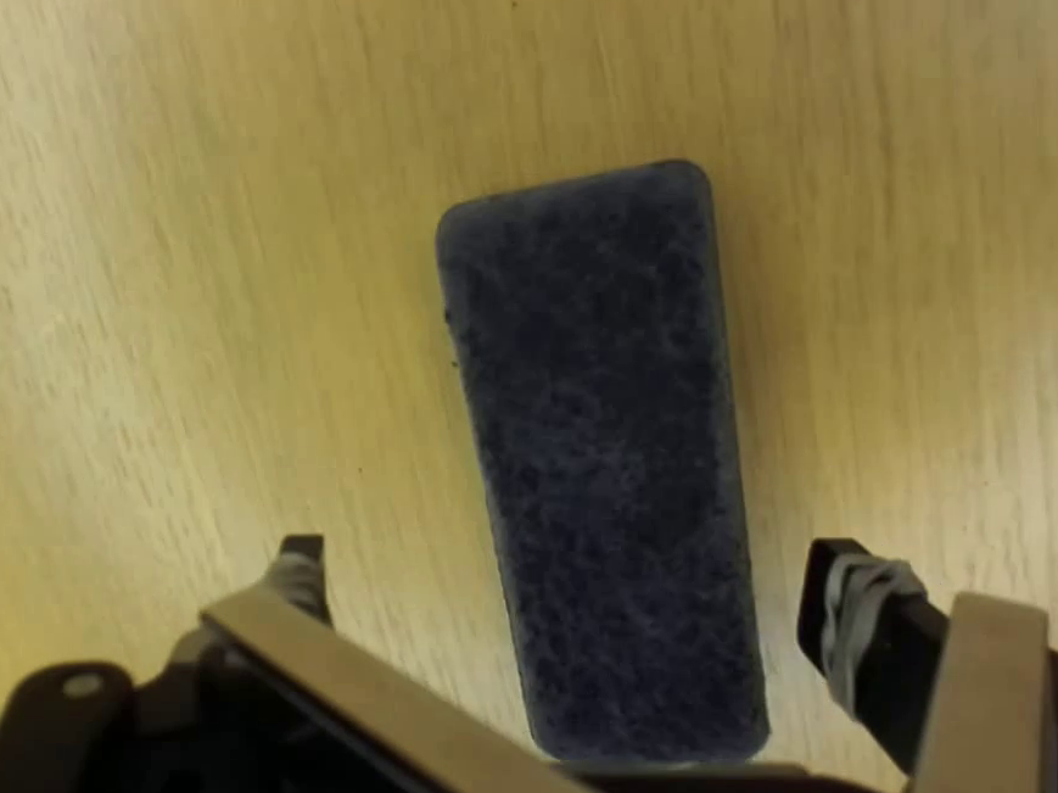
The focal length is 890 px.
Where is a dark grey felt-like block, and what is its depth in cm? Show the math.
Location: (588, 401)
Edge pixels: (485, 484), (738, 457)
Apparent span = sqrt((738 - 485)**2 + (484 - 457)**2) = 254 px
True span ~ 4.8 cm
Depth = focal length * true span / apparent span = 890 * 4.8 / 254 = 16.8 cm
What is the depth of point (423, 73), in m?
0.187
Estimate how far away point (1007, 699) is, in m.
0.098
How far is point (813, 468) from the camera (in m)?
0.194
